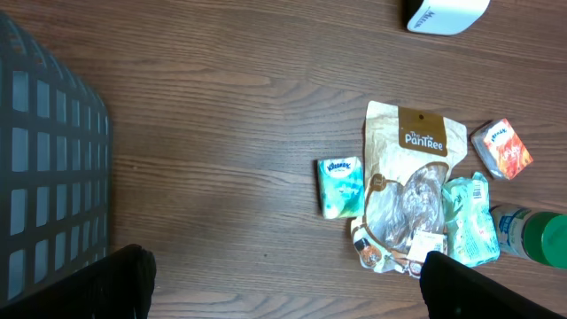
Q1. Is a right pan the correct fix for the green-lidded jar being off-centre?
A1. Yes

Q2. From the camera's view, is the claim 'the white barcode scanner is not left of the green-lidded jar' mistaken?
A2. Yes

Q3. If each object's y is its pixel distance from the top edge of the image, which is nearer zero, the white barcode scanner or the teal packet at (471, 231)?
A3. The white barcode scanner

Q4. Starting a slow upward pan at the bottom of the picture, which would a viewer see before the other: the green-lidded jar or the white barcode scanner?
A4. The green-lidded jar

